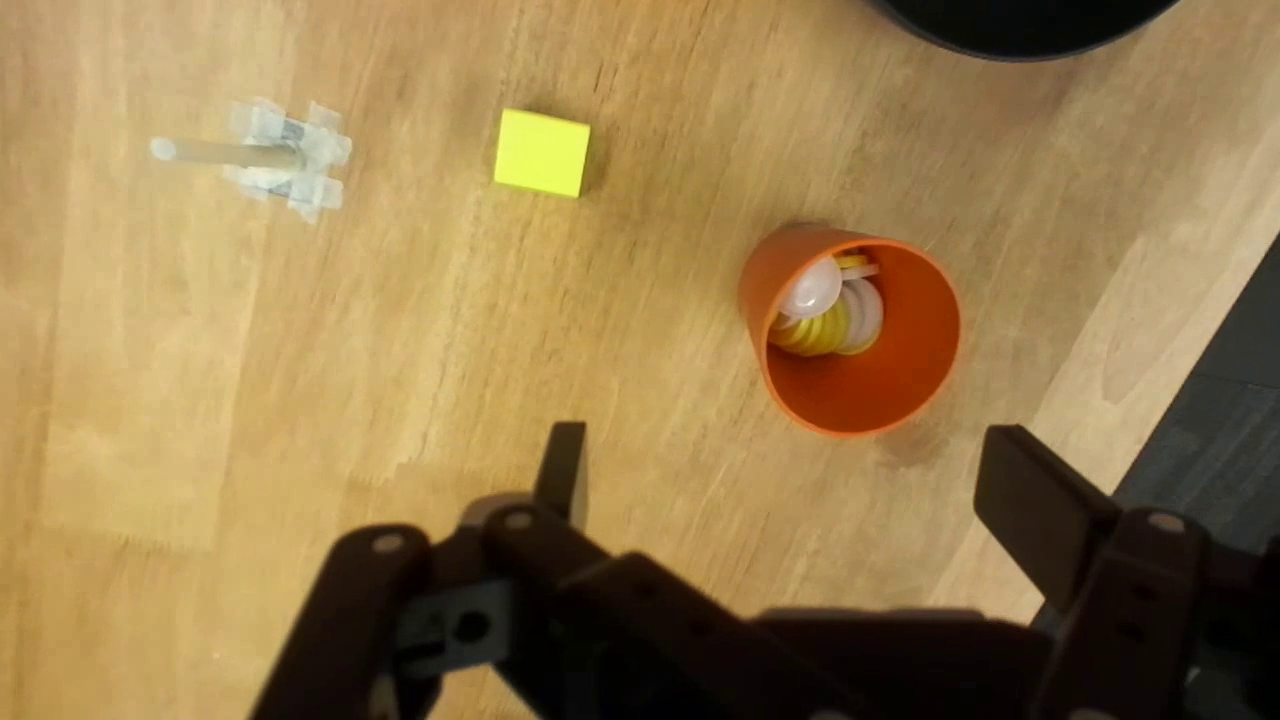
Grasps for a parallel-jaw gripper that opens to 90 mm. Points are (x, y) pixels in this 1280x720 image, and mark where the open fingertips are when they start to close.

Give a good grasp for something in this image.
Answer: [[475, 136], [609, 162]]

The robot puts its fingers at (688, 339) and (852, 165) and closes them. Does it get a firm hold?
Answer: No

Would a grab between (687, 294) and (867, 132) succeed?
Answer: No

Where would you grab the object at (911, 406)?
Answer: [[744, 372], [890, 221]]

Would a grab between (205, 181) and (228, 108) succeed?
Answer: Yes

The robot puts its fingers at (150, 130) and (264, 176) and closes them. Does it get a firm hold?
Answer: Yes

